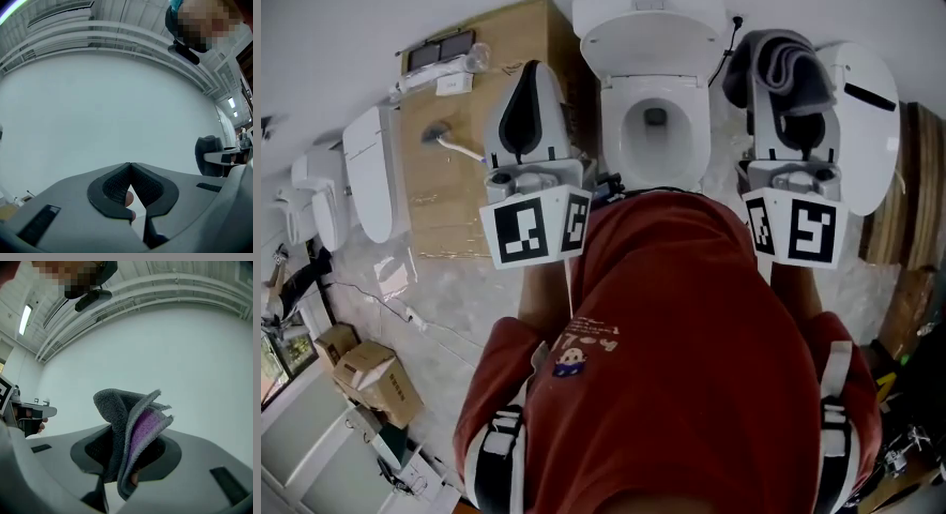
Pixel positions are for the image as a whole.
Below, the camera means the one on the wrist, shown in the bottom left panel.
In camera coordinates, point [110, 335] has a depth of 38 inches.
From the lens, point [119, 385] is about 25 inches away.
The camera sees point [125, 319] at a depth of 39 inches.
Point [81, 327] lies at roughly 49 inches from the camera.
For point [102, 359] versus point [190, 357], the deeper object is point [102, 359].
